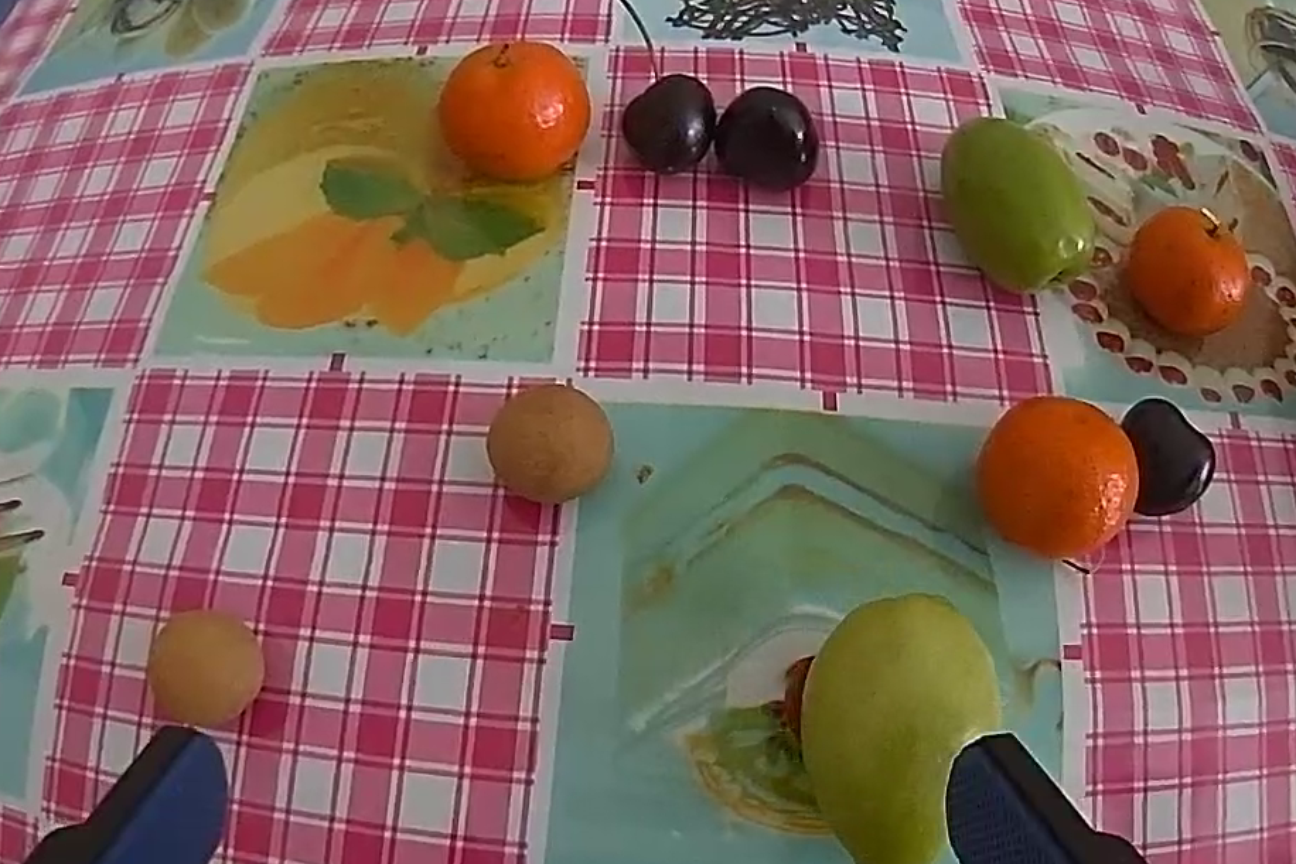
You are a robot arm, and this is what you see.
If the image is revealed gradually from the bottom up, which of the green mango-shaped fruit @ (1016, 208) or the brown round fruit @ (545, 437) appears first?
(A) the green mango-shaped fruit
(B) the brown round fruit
(B)
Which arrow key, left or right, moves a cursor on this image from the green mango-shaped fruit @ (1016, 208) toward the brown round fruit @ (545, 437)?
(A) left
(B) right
(A)
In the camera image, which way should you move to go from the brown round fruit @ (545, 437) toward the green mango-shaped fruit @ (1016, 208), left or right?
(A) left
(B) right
(B)
